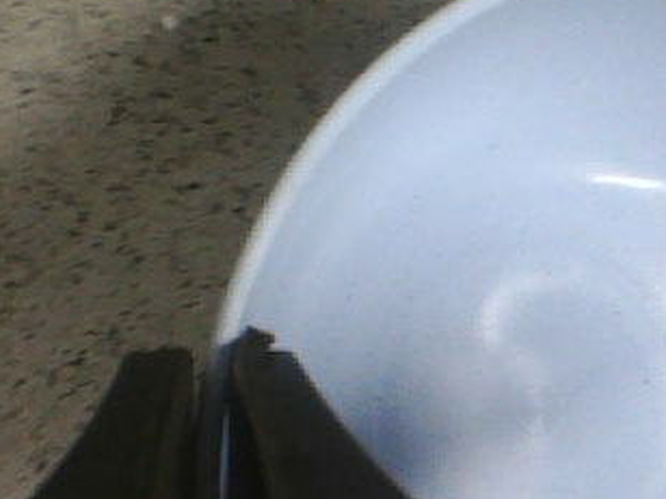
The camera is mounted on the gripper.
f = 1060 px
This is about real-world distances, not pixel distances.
* **Euclidean the point at (316,266)–the point at (141,104):** 0.105 m
* **Euclidean the point at (14,450)–the point at (78,104):** 0.078 m
* **Euclidean the point at (154,275)–the point at (628,98):** 0.120 m
* **the point at (141,104) farther than the point at (628,98) by:** 0.083 m
* **measured depth of the point at (154,275):** 0.241 m
* **farthest of the point at (14,450) and the point at (316,266):** the point at (14,450)
* **camera-to-point at (78,104) distance:** 0.237 m
